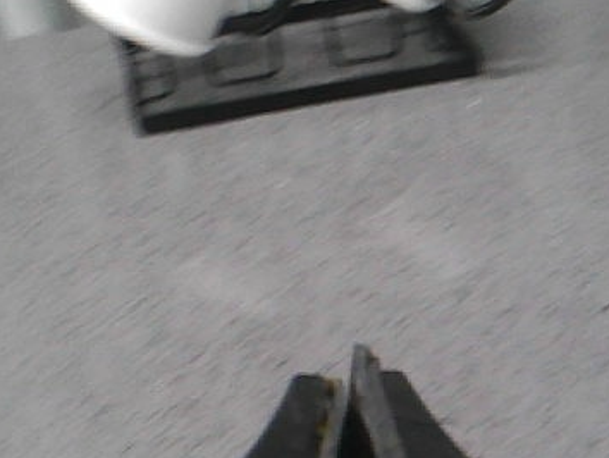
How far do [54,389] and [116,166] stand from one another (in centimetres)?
17.2

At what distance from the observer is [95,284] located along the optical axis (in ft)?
1.375

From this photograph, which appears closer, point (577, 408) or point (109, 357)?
point (577, 408)

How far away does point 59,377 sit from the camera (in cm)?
37.3

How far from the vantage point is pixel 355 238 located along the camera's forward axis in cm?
42.7

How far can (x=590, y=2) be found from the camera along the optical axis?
613 mm

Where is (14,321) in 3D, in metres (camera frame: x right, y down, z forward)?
(-0.136, 0.043, 0.405)

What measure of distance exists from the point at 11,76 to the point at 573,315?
42.9 centimetres

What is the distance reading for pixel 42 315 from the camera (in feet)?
1.333

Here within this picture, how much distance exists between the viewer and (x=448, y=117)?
50.9cm

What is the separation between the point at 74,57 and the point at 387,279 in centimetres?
33.6

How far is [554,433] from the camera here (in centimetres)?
32.2

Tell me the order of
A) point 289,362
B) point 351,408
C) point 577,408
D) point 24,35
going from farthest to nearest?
point 24,35
point 289,362
point 577,408
point 351,408

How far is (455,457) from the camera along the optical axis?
91 millimetres

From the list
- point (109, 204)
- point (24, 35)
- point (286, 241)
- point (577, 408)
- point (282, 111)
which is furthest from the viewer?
point (24, 35)

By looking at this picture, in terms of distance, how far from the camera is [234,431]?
339 millimetres

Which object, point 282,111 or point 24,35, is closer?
point 282,111

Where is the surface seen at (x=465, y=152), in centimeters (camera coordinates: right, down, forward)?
(9.2, -4.4, 47.8)

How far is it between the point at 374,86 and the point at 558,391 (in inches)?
10.26

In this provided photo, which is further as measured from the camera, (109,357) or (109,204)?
(109,204)

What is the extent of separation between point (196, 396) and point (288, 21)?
0.351 m

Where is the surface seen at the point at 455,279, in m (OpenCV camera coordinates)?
(0.071, 0.024, 0.395)
